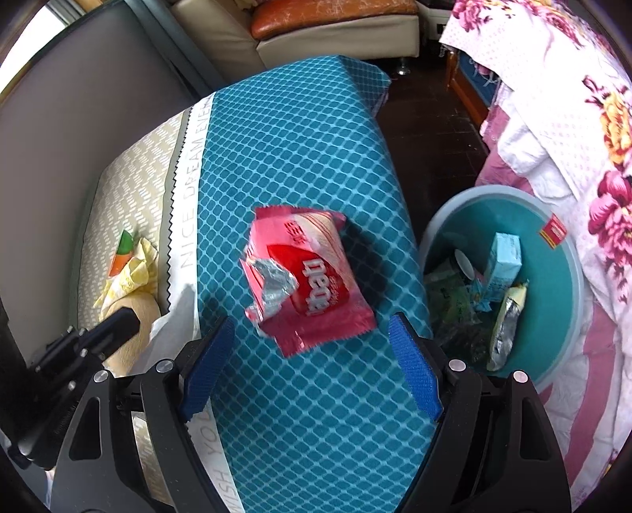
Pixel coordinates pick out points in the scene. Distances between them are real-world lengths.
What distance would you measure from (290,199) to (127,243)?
0.205 m

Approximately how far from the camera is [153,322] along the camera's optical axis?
0.184 m

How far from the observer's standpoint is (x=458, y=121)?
0.702 m

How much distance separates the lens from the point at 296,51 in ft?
2.248

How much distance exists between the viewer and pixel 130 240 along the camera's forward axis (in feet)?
0.767

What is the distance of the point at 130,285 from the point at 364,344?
216 mm

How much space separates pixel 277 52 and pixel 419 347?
1020mm

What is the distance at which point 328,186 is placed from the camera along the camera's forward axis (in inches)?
7.72

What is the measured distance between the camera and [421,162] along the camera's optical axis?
721mm

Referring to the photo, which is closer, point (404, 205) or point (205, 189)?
point (404, 205)

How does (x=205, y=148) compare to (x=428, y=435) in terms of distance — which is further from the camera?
(x=205, y=148)

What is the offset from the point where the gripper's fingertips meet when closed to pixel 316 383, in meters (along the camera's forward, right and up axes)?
(0.026, 0.002, -0.056)

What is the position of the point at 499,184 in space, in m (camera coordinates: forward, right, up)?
(0.349, 0.361, 0.135)

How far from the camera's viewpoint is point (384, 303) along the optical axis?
159mm

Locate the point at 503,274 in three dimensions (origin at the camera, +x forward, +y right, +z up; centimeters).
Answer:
(25.0, 25.7, -2.6)

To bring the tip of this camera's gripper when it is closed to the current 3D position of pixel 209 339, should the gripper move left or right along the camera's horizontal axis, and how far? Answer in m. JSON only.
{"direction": "left", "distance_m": 0.043}

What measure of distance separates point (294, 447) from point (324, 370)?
72 mm

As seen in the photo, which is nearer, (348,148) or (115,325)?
(115,325)

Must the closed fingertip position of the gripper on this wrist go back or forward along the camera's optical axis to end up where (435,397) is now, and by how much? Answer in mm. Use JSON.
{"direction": "back", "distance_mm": 67}

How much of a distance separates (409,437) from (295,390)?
0.304ft

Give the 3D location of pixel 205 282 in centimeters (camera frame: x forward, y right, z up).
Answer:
(20.4, -9.7, -2.5)

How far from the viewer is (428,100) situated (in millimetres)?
768

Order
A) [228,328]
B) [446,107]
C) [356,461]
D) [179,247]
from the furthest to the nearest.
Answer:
[446,107] → [179,247] → [356,461] → [228,328]

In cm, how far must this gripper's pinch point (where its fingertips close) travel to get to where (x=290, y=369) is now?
6.1

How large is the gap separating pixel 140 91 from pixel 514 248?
1.085 meters

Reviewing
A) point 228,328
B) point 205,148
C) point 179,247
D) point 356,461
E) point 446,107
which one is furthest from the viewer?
point 446,107

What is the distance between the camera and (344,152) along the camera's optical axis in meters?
0.199
